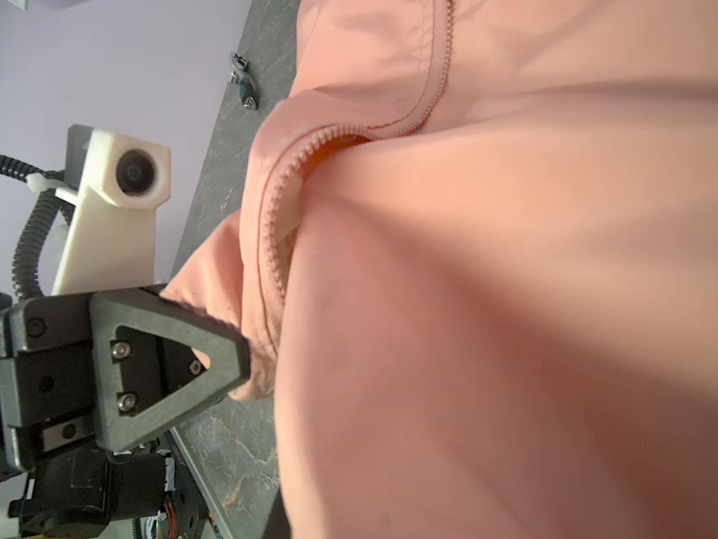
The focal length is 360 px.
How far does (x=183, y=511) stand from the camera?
35.9 cm

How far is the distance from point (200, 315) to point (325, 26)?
18.2cm

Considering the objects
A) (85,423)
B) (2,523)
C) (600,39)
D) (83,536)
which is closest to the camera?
(600,39)

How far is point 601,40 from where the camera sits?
0.407 ft

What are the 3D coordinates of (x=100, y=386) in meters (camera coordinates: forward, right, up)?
(0.142, -0.112, -0.048)

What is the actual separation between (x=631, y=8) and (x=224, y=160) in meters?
0.529

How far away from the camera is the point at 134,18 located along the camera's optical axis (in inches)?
22.57

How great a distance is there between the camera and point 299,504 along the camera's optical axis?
0.075 m

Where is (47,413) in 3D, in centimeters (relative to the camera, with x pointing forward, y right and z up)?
(13.1, -12.8, -5.5)

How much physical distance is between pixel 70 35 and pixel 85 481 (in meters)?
0.608

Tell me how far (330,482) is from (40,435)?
0.136m

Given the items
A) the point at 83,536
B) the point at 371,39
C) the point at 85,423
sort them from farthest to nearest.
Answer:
the point at 83,536 → the point at 371,39 → the point at 85,423

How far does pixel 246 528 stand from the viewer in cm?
29.6

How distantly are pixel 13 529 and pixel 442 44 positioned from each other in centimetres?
47.9

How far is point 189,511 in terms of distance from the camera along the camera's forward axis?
35.2 cm

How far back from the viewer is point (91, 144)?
6.01 inches

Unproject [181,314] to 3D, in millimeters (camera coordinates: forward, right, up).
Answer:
(137, -72, -17)

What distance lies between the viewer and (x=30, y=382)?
4.99 inches

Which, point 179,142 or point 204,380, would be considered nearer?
point 204,380

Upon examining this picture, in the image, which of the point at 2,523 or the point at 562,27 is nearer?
the point at 562,27

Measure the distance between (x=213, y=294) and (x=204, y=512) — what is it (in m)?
0.315

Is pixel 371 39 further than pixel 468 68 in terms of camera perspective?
Yes

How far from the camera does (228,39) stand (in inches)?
26.92
